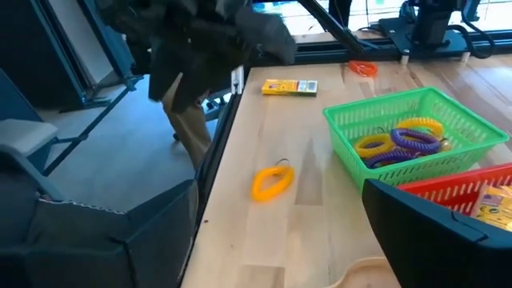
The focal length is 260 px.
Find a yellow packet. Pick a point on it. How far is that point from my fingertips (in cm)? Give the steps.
Where the fingertips would meet: pixel (286, 187), depth: about 10.9 cm
Yellow packet: pixel (276, 87), depth: about 45.9 cm
Ahead = object depth - fingertip depth = 45.9 - 10.9 = 35.0 cm
Right of the fingertips: about 1.7 cm
Down from the fingertips: about -11.8 cm
Straight-line distance = sqrt(ahead^2 + right^2 + down^2) = sqrt(35.0^2 + 1.7^2 + (-11.8)^2) = 37.0 cm
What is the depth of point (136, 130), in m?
1.944
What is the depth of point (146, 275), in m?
0.066
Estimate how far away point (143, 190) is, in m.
1.463
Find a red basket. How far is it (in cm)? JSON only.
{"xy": [452, 190], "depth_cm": 23.0}
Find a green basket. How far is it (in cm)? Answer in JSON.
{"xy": [358, 118], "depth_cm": 33.5}
